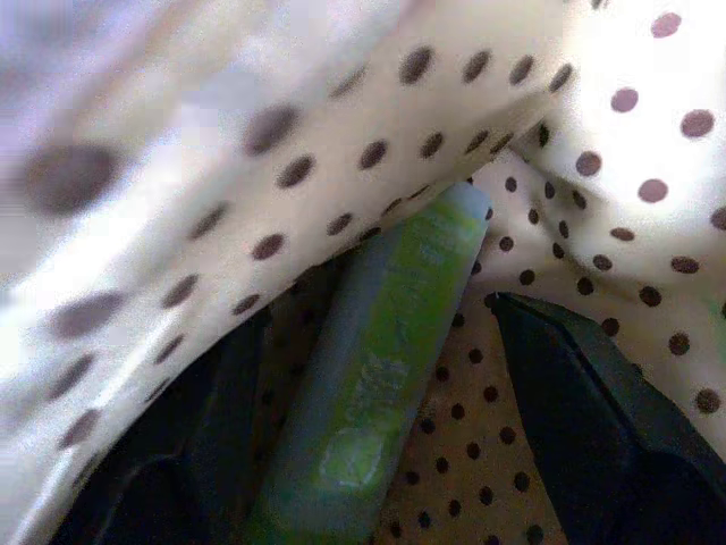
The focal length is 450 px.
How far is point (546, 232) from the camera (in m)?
0.100
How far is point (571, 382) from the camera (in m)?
0.070
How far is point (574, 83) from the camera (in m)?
0.074
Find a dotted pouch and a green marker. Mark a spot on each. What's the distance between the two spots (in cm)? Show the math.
Dotted pouch: at (590, 170), depth ≈ 8.1 cm
Green marker: at (386, 362), depth ≈ 9.1 cm
Difference in the image plane ≈ 5.2 cm
Depth difference = 9.1 − 8.1 = 1.0 cm
Straight-line distance = √(difference in the image plane² + depth difference²) = √(5.2² + 1.0²) = 5.3 cm
